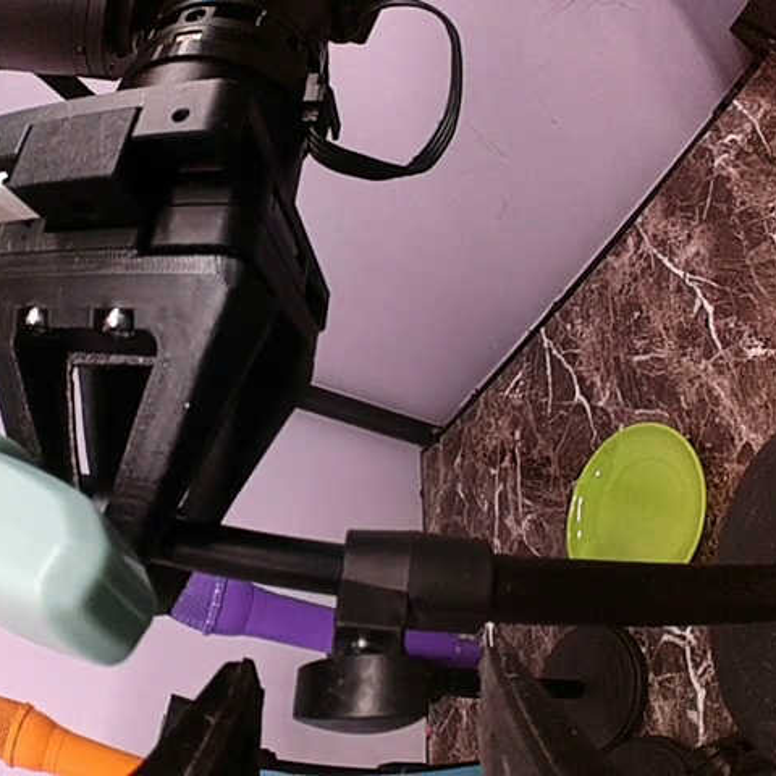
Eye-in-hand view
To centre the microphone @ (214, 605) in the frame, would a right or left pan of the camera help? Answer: left
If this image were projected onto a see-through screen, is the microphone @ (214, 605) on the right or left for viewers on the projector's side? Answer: left
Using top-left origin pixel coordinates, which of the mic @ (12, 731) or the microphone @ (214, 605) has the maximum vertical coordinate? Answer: the mic
